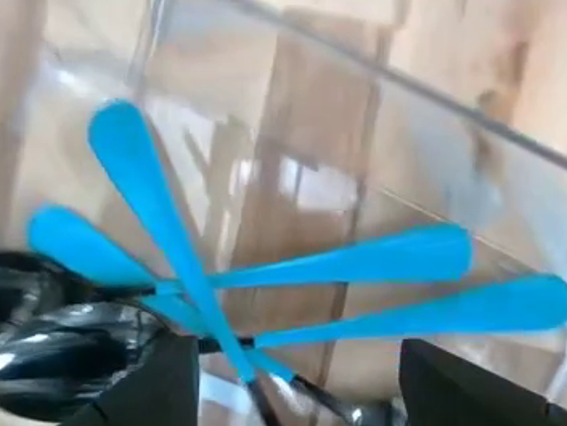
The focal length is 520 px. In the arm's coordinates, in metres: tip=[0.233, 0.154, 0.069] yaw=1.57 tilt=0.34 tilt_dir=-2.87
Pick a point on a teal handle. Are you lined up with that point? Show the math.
Teal handle: pixel (119, 134)
Where the gripper would land: (314, 310)
Error right in the image ≈ -0.070 m
Error up in the image ≈ 0.063 m
Image right, in the arm's axes = (cos(yaw), sin(yaw)) = (cos(1.57), sin(1.57)) = (0.001, 1.000)
Image up, in the arm's axes = (-sin(yaw), cos(yaw)) = (-1.000, 0.001)
Move = error right × image right + error up × image up = -0.070 × (0.001, 1.000) + 0.063 × (-1.000, 0.001) = (-0.063, -0.070) m
Target = tip + move = (0.233, 0.154) + (-0.063, -0.070) = (0.170, 0.084) m
Length of the move = √((-0.063)² + (-0.070)²) = 0.094 m
Lined up (within 0.02 m)? 0.094 ≥ 0.02, so no
